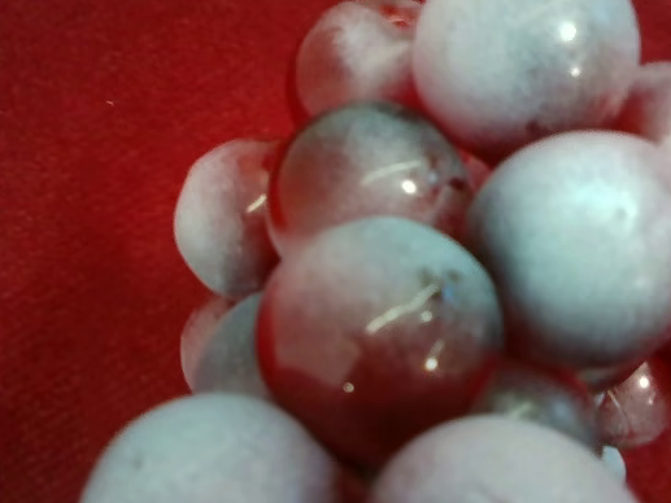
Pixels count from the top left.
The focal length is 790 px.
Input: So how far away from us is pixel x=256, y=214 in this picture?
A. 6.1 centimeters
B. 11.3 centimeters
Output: B.
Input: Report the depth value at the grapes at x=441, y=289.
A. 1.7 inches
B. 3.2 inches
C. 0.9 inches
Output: B.
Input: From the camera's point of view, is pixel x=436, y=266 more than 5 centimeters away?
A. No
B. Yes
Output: B.
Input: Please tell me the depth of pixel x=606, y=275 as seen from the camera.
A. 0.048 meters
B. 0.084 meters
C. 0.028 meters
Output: B.
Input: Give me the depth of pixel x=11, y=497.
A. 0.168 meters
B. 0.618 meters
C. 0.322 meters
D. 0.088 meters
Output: A.
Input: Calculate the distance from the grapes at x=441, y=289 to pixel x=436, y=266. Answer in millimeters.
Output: 3 millimeters
